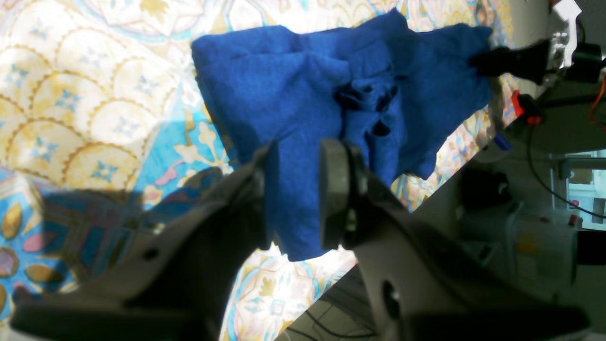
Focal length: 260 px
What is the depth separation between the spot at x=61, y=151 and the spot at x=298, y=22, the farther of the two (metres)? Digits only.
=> 0.086
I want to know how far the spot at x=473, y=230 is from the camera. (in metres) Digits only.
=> 2.187
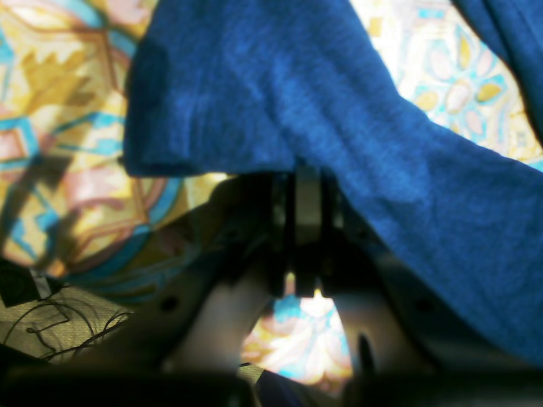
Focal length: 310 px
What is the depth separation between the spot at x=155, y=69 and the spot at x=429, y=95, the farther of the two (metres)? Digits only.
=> 0.042
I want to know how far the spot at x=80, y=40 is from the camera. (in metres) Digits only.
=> 0.094
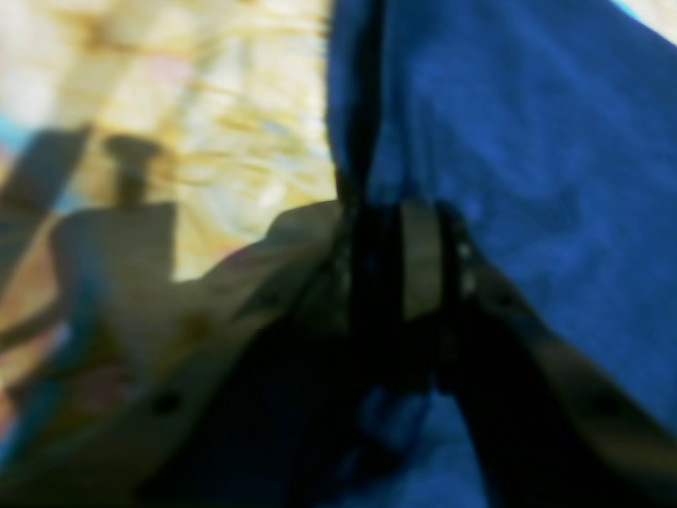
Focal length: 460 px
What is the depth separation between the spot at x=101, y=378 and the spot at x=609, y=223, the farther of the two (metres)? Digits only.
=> 0.041
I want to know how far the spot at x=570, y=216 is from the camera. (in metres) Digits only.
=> 0.130
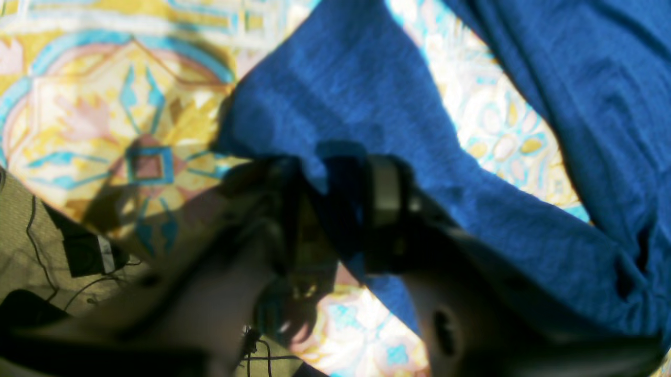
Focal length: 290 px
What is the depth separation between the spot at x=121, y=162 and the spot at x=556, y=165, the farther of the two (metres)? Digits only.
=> 0.094
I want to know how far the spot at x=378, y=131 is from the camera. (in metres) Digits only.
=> 0.118
